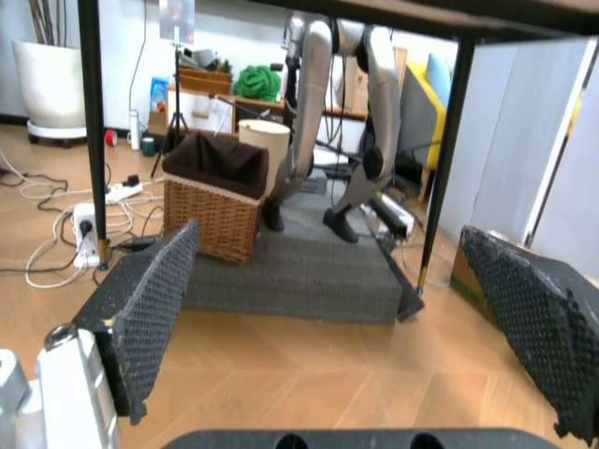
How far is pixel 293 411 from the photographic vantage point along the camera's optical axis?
2.493ft

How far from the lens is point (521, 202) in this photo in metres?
1.29

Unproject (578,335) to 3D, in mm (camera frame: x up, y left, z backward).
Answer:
(-21, -71, -76)

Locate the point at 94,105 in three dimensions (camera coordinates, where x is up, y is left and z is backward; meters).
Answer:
(0.269, 0.599, -0.886)

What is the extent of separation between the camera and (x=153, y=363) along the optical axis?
8.3 cm

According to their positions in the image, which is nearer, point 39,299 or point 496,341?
point 39,299

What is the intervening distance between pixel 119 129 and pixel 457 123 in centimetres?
246.1

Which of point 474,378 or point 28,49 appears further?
point 28,49

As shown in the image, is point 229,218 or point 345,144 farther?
point 345,144

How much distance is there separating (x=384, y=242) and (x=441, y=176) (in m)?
0.39

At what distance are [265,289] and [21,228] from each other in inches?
41.94

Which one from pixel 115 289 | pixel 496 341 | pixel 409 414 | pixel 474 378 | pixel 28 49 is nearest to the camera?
pixel 115 289

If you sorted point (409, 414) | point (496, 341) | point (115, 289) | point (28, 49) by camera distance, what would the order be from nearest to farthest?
1. point (115, 289)
2. point (409, 414)
3. point (496, 341)
4. point (28, 49)

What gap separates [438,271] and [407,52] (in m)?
1.57

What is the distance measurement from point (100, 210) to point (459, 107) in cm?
121.7

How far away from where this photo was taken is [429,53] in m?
2.29

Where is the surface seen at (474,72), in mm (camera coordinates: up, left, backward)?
(649, -989, -1688)

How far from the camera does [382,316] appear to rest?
3.449 ft

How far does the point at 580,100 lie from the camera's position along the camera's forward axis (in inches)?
44.04

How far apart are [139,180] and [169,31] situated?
699 millimetres

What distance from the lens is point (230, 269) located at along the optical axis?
3.245ft

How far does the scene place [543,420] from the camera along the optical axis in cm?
84.0

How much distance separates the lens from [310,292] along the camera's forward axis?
39.71 inches
